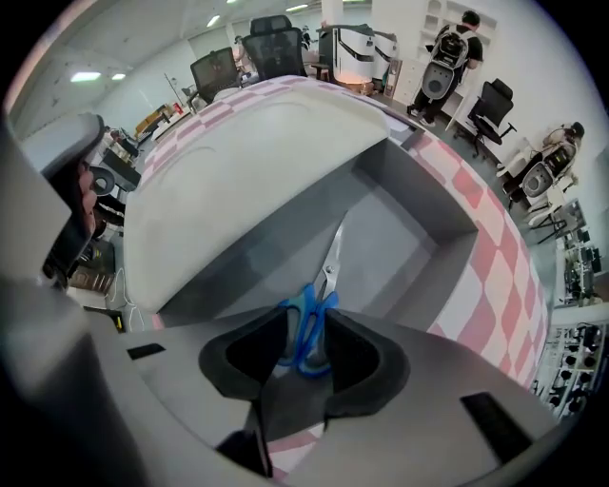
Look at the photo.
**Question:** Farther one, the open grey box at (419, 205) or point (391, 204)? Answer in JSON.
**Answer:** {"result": "point (391, 204)"}

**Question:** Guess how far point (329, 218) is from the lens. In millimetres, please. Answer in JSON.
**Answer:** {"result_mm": 150}

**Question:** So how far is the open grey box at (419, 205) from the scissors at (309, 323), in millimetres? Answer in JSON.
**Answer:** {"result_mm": 162}

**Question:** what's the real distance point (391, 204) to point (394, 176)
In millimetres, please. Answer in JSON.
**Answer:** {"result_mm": 34}

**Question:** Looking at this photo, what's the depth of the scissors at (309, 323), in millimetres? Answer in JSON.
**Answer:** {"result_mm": 118}

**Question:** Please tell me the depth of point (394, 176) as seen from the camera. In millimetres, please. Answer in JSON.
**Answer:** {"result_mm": 133}

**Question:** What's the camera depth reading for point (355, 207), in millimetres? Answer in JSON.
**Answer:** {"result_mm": 154}

